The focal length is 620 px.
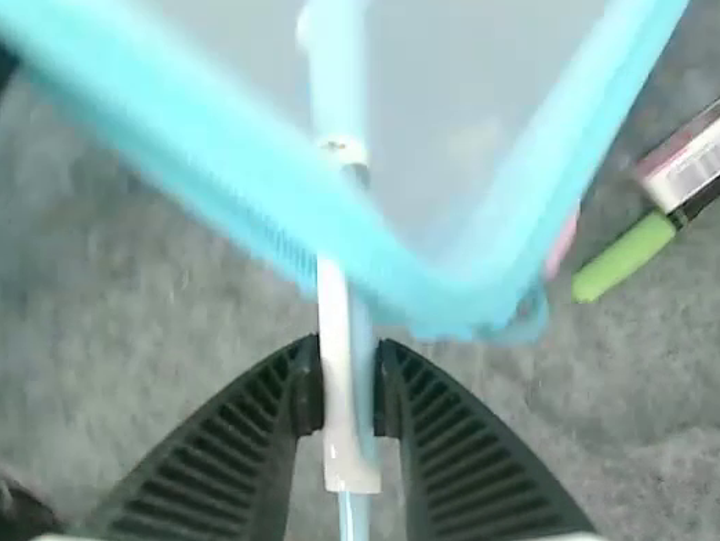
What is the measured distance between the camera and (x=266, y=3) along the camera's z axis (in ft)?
0.672

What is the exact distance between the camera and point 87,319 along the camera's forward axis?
0.819 feet

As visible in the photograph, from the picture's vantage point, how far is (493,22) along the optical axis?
20.4 centimetres

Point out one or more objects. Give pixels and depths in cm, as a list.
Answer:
- pen [335, 411]: 12.7 cm

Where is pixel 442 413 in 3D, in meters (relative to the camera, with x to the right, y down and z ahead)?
(0.014, 0.025, 0.108)

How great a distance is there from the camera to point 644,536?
27.2 centimetres

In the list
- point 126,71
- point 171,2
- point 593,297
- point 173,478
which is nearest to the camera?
point 173,478

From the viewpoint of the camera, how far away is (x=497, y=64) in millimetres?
208

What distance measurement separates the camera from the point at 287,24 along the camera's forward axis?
0.206 metres

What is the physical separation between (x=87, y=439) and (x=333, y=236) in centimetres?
19.3

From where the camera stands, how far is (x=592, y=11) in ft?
0.664

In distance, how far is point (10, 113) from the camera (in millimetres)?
225

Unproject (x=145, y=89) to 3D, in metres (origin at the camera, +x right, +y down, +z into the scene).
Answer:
(-0.040, -0.034, 0.119)

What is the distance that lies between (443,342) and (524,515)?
0.529 feet

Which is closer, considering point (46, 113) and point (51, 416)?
point (46, 113)

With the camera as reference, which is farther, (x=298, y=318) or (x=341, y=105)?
(x=298, y=318)

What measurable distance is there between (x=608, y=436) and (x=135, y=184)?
212mm

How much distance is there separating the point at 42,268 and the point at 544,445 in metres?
0.211
